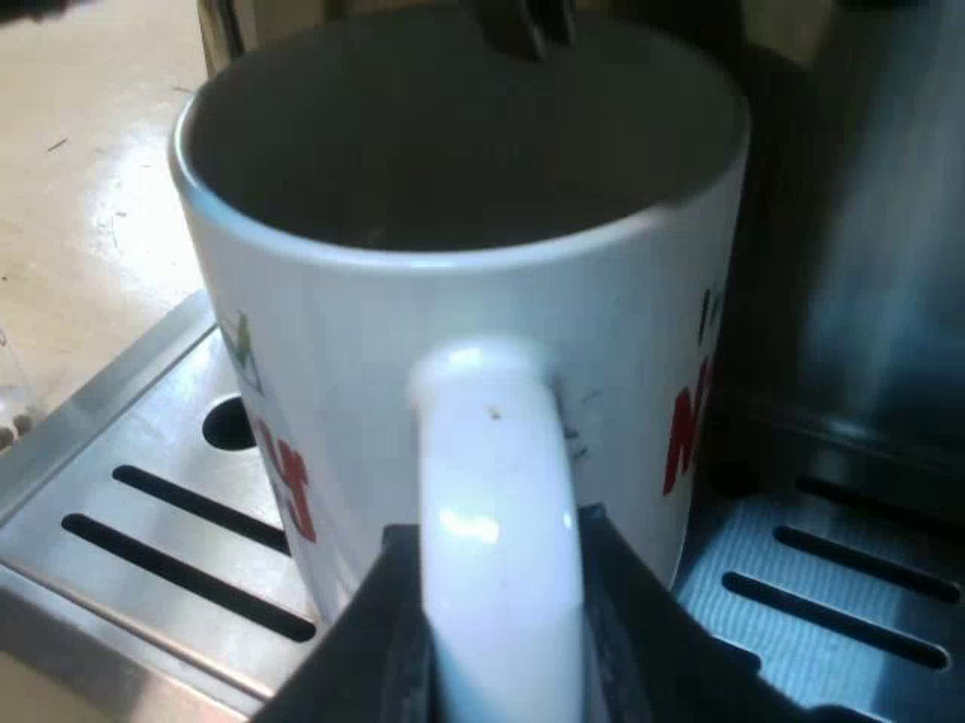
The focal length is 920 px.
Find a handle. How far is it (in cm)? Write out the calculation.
Location: (499, 496)
Opposite edges: (419, 535), (578, 527)
Size in the image = sqrt((578 - 419)^2 + (535 - 527)^2) = 159 px
Physical size: about 1.6 cm
Distance = focal length * physical size / size in the image = 920 * 1.6 / 159 = 9.3 cm
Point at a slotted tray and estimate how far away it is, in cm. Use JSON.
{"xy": [136, 514], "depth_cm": 20.2}
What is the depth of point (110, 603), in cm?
18.7
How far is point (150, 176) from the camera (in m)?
0.408
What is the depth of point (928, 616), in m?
0.177
